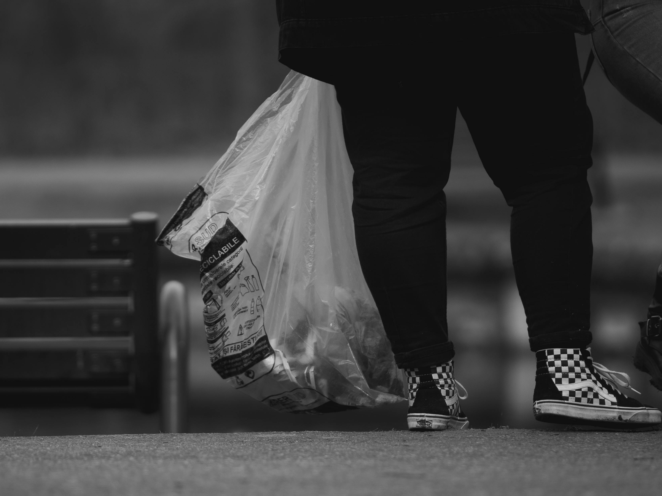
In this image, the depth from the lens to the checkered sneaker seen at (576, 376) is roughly 9 ft.
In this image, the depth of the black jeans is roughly 9 ft.
